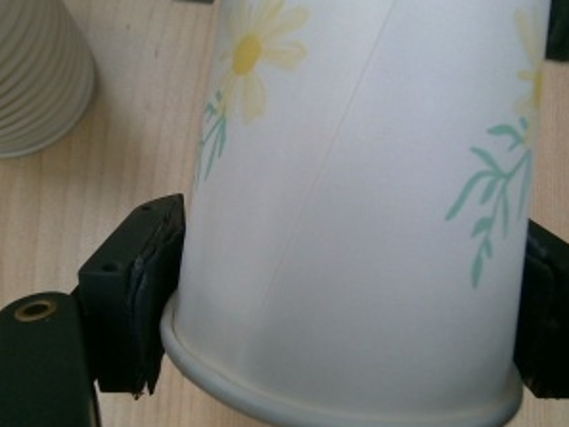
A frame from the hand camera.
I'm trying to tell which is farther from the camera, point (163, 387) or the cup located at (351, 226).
Point (163, 387) is farther.

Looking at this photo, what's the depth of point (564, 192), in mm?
About 193 millimeters from the camera.

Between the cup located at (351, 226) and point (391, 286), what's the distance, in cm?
It comes to 1.0 centimeters.

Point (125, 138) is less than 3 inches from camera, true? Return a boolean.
False

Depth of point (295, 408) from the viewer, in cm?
I'd say 6.2 centimeters.

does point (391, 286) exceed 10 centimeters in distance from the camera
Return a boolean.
False

